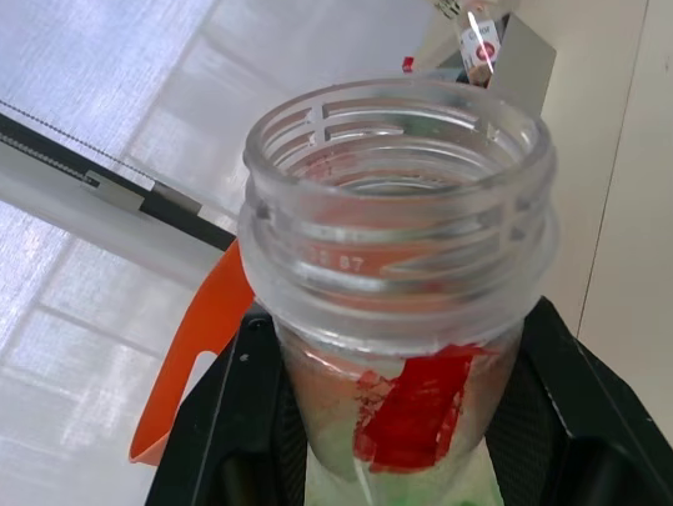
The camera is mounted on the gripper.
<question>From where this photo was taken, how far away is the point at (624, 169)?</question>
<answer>28.3cm</answer>
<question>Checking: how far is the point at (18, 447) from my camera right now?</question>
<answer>57.7cm</answer>
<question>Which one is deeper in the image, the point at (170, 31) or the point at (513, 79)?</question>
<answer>the point at (170, 31)</answer>
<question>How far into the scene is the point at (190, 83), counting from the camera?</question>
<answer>72.5cm</answer>
